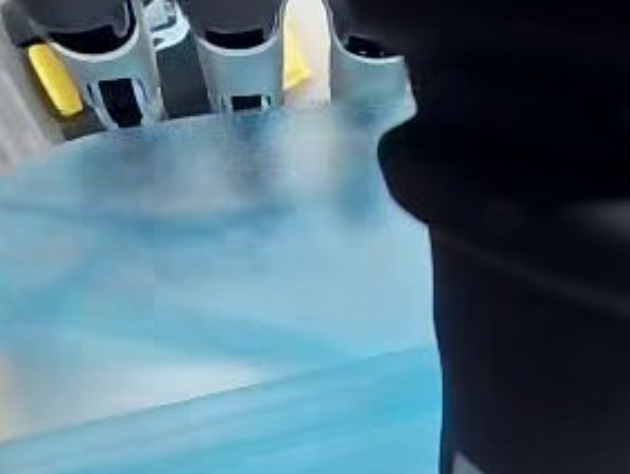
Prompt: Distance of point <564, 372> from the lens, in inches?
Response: It's 2.4 in away.

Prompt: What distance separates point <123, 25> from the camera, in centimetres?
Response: 10.0 cm, roughly.

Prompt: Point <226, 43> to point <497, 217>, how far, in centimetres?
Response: They're about 9.5 cm apart.

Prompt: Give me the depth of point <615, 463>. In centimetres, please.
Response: 6.3 cm from the camera.

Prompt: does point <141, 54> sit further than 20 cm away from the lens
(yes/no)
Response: no

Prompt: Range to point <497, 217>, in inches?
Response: 2.4 in, roughly.

